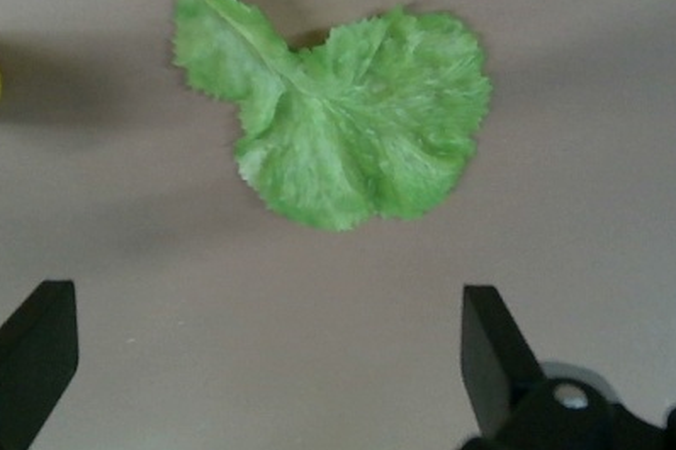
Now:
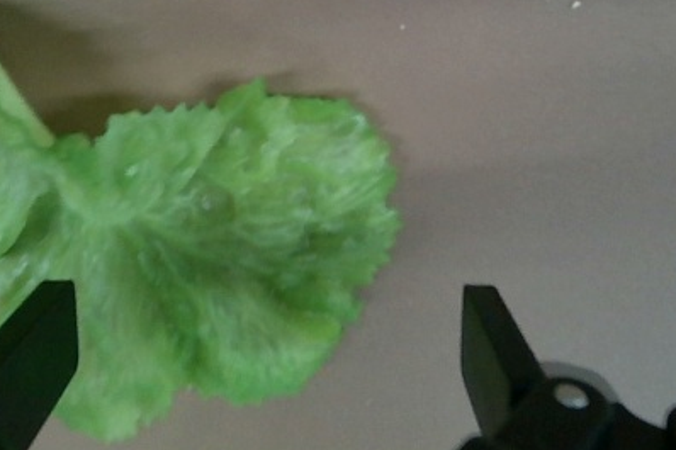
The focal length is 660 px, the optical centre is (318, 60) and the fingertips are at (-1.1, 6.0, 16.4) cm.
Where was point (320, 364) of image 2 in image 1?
[453, 183]
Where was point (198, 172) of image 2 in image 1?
[368, 68]
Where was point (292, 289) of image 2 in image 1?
[432, 136]
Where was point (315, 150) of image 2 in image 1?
[434, 43]
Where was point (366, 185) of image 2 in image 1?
[466, 61]
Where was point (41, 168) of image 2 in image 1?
[282, 76]
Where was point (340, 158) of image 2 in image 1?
[450, 46]
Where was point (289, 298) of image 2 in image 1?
[430, 142]
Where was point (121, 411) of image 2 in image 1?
[342, 214]
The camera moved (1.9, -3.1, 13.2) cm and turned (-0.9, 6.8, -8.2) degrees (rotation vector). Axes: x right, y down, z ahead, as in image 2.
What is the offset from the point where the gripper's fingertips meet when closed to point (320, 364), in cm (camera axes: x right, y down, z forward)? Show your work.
Same point in image 1: (453, 183)
Lens distortion: small
With the camera's turn undone = (453, 183) rotated by (0.9, -6.8, 8.2) degrees = (355, 183)
Shift in y = 183 - 364 = -181 px
Pixels from centre = 183 - 60 = 123 px
Depth = (focal length · move down - pixels from centre · move ahead) / shift = (660 · (-3.1) - 123 · 13.2) / (-181) = (-2046 - 1623.6) / (-181) = -3669.6 / (-181) = 20.3 cm
Right of the camera = (x - centre x) · depth / focal length = (320 - 318) · 20.3 / 660 = 0.1 cm
Down from the camera = (y - centre y) · depth / focal length = (364 - 60) · 20.3 / 660 = 9.4 cm
From the fingertips = (right, down, depth) - fingertips = (0.1, 9.4, 20.3) - (-1.1, 6.0, 16.4) = (1.2, 3.4, 3.9) cm
Would the fingertips close on that exact spot? no
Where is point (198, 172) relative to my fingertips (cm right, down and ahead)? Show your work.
Same point in image 1: (368, 68)
Lens distortion: small
With the camera's turn undone = (368, 68) rotated by (0.9, -6.8, 8.2) degrees = (289, 59)
Shift in y = 59 - 172 = -113 px
Pixels from centre = 59 - 60 = -1 px
Depth = (focal length · move down - pixels from centre · move ahead) / shift = (660 · (-3.1) - (-1) · 13.2) / (-113) = (-2046 - (-13.2)) / (-113) = -2032.8 / (-113) = 18.0 cm
Right of the camera = (x - centre x) · depth / focal length = (198 - 318) · 18.0 / 660 = -3.3 cm
Down from the camera = (y - centre y) · depth / focal length = (172 - 60) · 18.0 / 660 = 3.1 cm
From the fingertips = (right, down, depth) - fingertips = (-3.3, 3.1, 18.0) - (-1.1, 6.0, 16.4) = (-2.2, -2.9, 1.6) cm
Would the fingertips close on that exact spot? no
